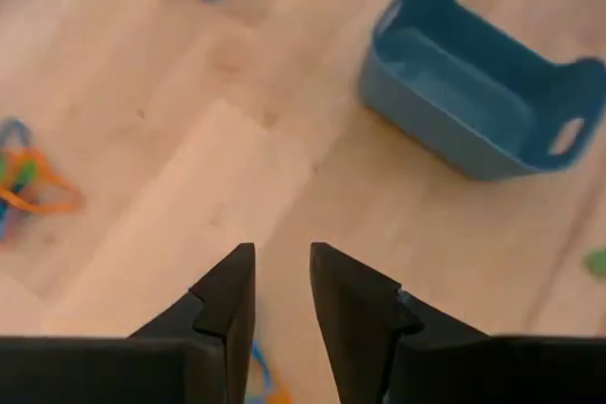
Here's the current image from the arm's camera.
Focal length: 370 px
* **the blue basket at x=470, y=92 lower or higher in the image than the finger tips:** higher
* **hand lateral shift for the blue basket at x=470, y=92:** right: 17.0 cm
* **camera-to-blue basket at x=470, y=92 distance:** 30.0 cm
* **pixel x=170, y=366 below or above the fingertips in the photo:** below
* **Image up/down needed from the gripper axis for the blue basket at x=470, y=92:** up
